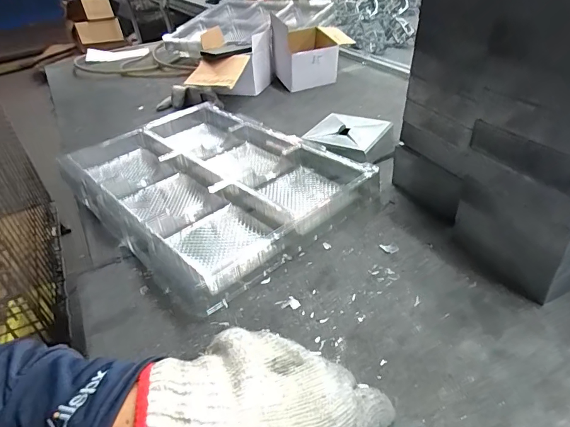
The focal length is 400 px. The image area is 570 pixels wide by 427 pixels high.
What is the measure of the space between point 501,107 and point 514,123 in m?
0.02

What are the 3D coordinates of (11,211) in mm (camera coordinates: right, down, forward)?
(-1227, -10, 1795)

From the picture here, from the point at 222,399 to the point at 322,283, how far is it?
28.4 cm

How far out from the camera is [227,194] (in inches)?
25.42

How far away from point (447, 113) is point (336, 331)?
0.30 metres

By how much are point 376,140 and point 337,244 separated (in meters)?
0.24

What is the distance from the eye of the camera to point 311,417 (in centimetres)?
20.7

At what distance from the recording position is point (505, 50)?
380 millimetres

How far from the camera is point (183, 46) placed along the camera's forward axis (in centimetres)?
123.2

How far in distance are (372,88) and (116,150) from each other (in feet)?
1.92

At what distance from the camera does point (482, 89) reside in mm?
417

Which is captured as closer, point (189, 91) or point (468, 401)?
point (468, 401)

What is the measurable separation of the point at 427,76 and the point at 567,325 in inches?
12.82

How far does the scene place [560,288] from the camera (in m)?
0.43

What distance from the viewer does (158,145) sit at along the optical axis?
79.0 centimetres

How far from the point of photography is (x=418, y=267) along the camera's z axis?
0.49 meters

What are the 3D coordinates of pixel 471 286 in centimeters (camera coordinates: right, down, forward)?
(21.5, 8.4, 46.1)

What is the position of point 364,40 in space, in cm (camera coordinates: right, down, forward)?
(23.5, -51.1, 118.3)

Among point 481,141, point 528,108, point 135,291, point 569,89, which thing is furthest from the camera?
point 135,291

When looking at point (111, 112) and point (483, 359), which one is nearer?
point (483, 359)

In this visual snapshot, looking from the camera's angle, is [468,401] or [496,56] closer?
[468,401]

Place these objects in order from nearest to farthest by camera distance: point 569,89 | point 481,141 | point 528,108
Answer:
1. point 569,89
2. point 528,108
3. point 481,141

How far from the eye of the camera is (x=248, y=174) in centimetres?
62.4
